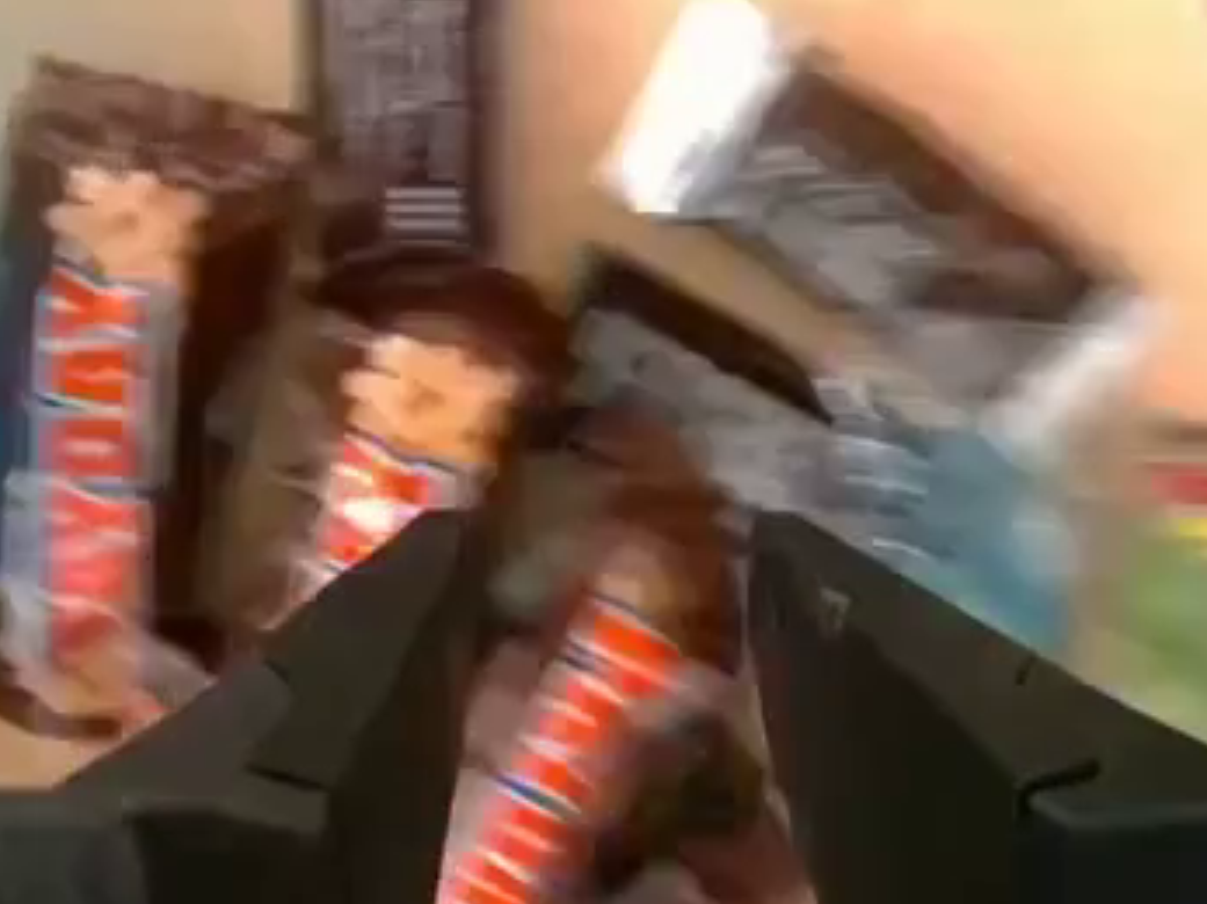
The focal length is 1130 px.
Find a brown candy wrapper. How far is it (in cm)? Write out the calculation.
Pixel: (151, 168)
Edges: (48, 733), (167, 90)
Size in pixels = sqrt((167 - 48)^2 + (733 - 90)^2) = 654 px
Actual size ≈ 9.6 cm
Depth = focal length * actual size / size in pixels = 1130 * 9.6 / 654 = 16.6 cm
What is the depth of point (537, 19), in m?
0.165
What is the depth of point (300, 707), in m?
0.067
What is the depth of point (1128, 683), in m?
0.177
